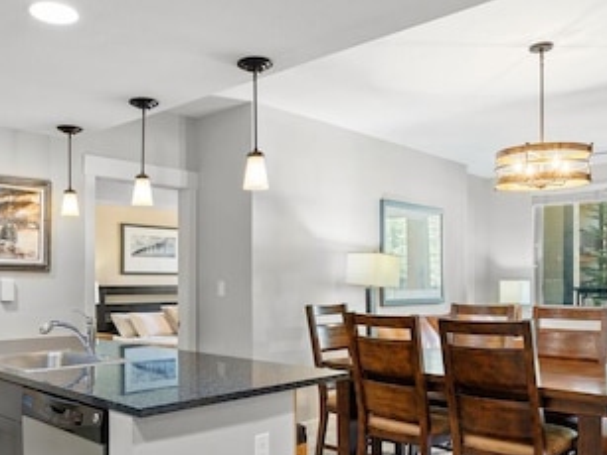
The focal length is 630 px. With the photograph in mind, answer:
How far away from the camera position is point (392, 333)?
4.81m

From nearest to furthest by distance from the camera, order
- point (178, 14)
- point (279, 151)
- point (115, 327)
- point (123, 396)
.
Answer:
point (123, 396) → point (178, 14) → point (279, 151) → point (115, 327)

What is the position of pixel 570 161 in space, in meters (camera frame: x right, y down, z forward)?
(1.48, -0.36, 3.78)

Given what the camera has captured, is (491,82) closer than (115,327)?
Yes

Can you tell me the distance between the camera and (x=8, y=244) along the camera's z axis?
12.0 feet

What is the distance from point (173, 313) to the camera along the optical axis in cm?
778

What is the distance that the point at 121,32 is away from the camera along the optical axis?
7.82 feet

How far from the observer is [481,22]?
3.37m

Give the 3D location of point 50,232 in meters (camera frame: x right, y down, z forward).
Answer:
(-1.60, 0.03, 3.87)

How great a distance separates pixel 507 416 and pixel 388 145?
11.7 feet

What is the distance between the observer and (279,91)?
4.53m

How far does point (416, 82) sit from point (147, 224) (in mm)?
4657

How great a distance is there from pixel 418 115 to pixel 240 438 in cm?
371

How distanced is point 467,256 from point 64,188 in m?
4.91

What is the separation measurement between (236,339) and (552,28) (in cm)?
285

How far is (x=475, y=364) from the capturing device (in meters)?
3.06

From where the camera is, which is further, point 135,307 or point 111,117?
point 135,307

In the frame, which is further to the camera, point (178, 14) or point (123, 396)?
point (178, 14)

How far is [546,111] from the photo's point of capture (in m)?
5.16

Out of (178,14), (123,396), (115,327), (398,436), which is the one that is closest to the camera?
(123,396)

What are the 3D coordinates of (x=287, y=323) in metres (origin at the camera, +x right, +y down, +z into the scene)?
(-0.13, 0.76, 4.92)

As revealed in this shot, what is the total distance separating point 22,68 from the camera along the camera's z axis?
271 cm

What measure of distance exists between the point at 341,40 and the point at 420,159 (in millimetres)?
4171
